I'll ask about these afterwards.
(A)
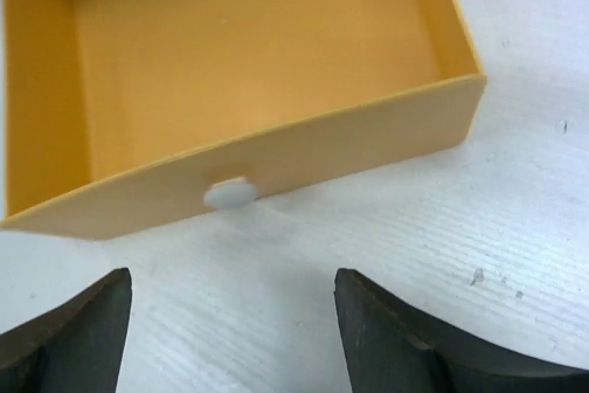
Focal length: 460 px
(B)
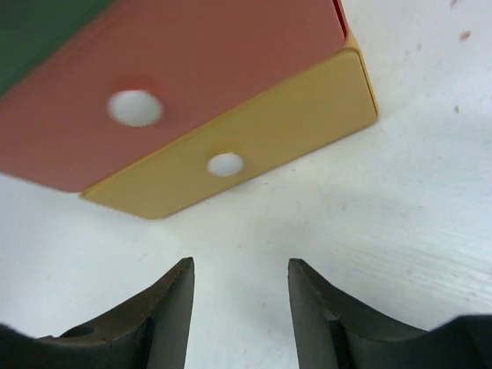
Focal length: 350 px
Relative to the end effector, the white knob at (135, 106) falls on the left.
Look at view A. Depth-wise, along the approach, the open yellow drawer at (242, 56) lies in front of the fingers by 13.5 cm.
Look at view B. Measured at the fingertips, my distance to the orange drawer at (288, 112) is 9.1 cm.
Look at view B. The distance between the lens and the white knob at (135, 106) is 15.1 cm.
